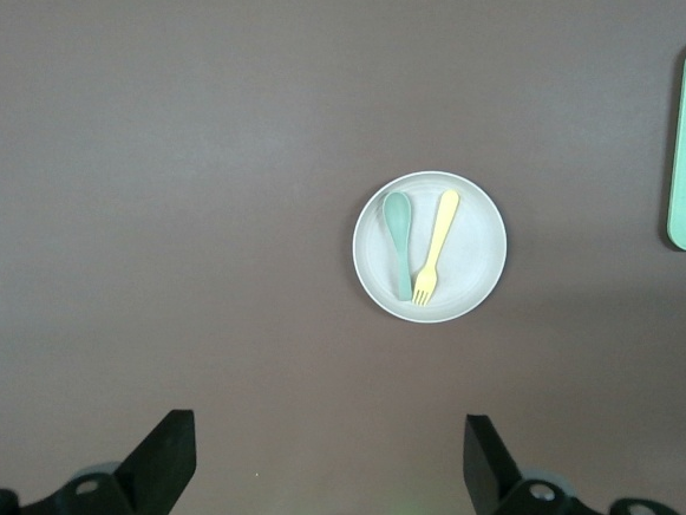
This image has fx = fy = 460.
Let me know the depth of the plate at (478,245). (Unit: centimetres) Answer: 60.8 cm
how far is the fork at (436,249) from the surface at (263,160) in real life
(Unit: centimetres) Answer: 25.9 cm
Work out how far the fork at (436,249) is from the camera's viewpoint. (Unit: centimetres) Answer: 60.9 cm
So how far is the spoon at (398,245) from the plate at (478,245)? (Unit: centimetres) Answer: 10.8 cm
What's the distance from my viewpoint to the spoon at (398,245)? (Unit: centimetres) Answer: 60.7 cm
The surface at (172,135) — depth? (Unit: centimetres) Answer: 62.0 cm
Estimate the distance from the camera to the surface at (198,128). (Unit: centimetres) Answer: 61.6 cm
